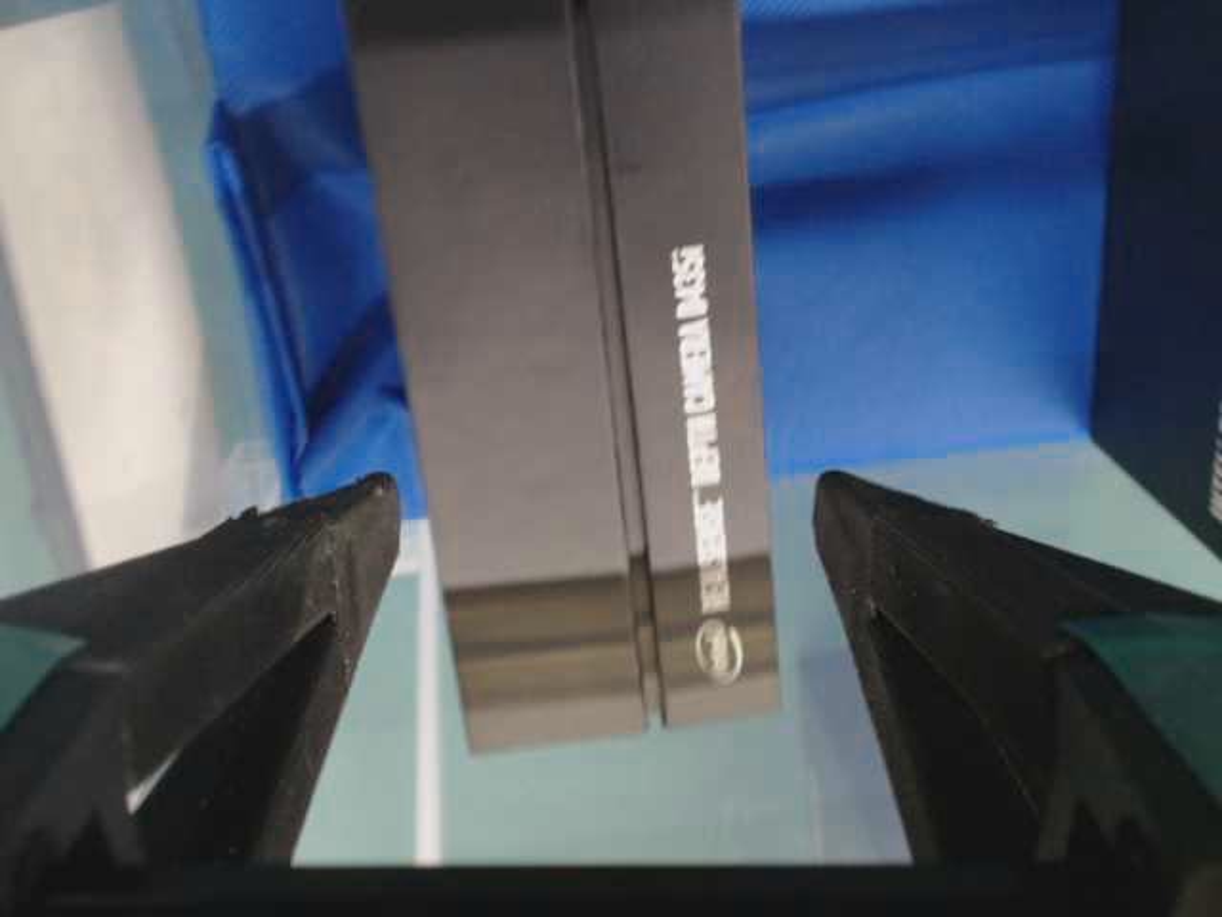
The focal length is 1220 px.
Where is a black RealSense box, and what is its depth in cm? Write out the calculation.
Position in the image: (558, 142)
Opposite edges: (409, 376), (755, 337)
Size in the image = √((755 − 409)² + (376 − 337)²) = 348 px
Physical size ≈ 5.2 cm
Depth = focal length × physical size ÷ size in the image = 1220 × 5.2 ÷ 348 = 18.2 cm
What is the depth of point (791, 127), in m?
0.264
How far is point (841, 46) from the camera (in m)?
0.256
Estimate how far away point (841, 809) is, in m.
0.368
